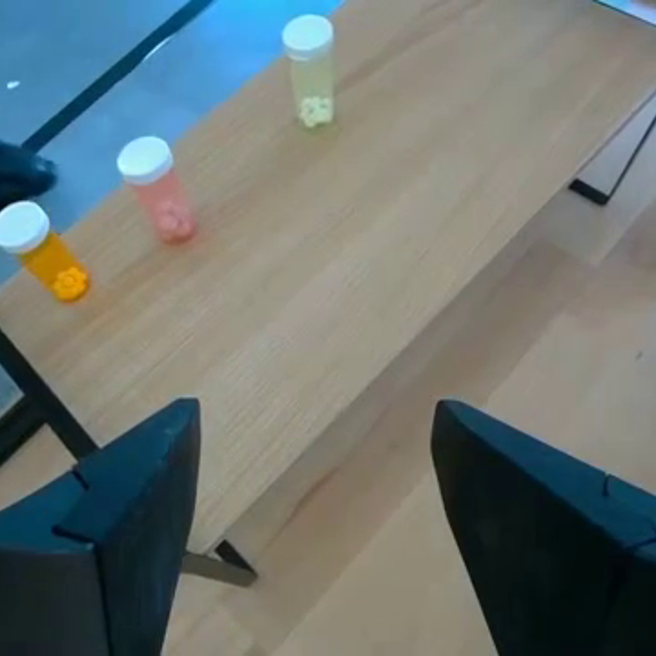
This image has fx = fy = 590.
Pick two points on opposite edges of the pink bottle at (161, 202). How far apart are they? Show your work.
Real span ~ 6.3 cm
Edges: (136, 138), (178, 243)
Span in pixels = sqrt((178 - 136)**2 + (243 - 138)**2) = 113 px
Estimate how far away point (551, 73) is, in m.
0.35
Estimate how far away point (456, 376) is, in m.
0.43
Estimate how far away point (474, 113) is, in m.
0.34
